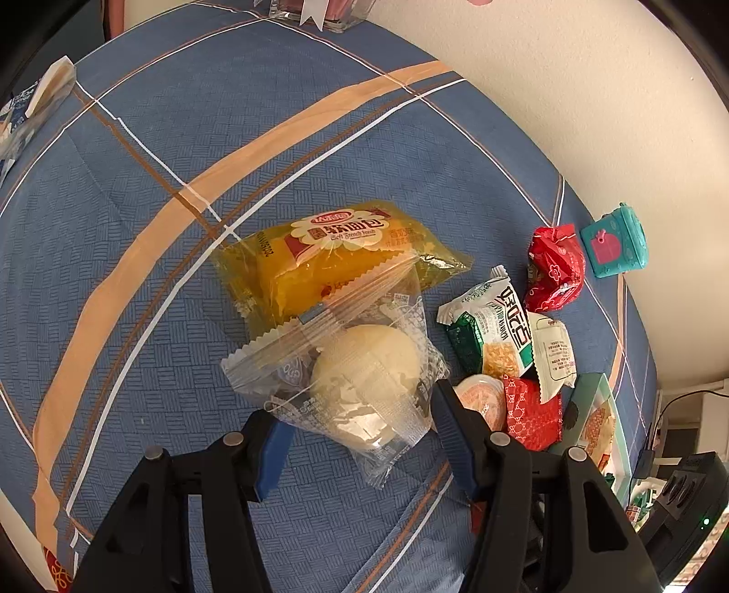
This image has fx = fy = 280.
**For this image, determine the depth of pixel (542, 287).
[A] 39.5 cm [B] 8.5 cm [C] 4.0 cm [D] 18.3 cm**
D

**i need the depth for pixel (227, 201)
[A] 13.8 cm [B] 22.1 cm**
A

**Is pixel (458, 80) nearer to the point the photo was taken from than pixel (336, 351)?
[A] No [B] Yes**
A

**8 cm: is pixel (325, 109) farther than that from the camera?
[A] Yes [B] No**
A

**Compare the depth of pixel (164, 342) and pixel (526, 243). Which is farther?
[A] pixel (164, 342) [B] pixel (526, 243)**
B

